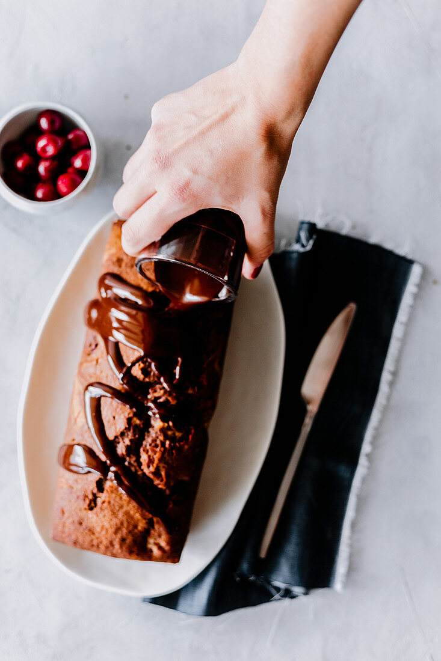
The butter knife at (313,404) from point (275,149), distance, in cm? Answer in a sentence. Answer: The real-world distance between the butter knife at (313,404) and point (275,149) is approximately 22.4 centimetres.
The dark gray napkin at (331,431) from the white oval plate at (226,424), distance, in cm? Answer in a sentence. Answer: The real-world distance between the dark gray napkin at (331,431) and the white oval plate at (226,424) is approximately 9.2 centimetres.
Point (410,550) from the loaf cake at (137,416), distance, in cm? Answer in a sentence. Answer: The real-world distance between point (410,550) and the loaf cake at (137,416) is approximately 28.9 centimetres.
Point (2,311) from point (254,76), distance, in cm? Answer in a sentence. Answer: The real-world distance between point (2,311) and point (254,76) is approximately 28.8 centimetres.
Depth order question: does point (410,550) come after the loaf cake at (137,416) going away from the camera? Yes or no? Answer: Yes
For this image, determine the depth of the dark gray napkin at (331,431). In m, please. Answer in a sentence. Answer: From the viewpoint of this photo, the dark gray napkin at (331,431) is 0.641 metres away.
